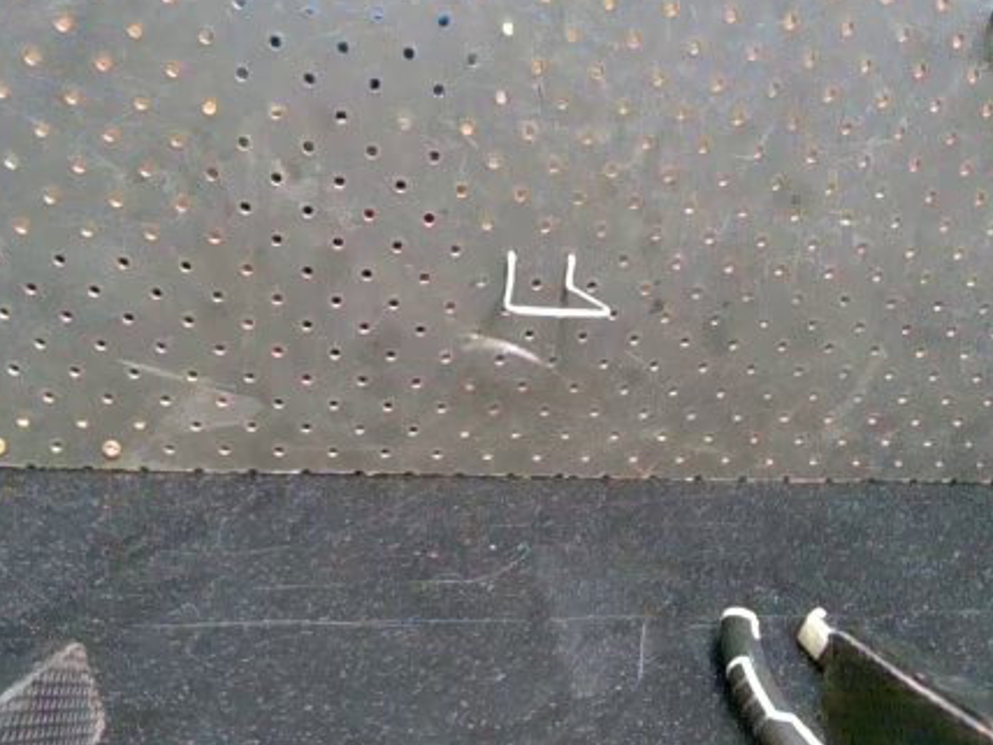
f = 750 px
[request] How would you describe where the pegboard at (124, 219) is, relative to the fingers, on all three gripper axes (cm)? Answer in JSON. Positive means right and down and forward.
[reply] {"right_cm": -14.7, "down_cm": -0.5, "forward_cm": 23.3}
[request] In 3D, how far are the fingertips from the metal hook at (599, 312) (cm)? Answer in JSON.
[reply] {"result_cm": 27.4}
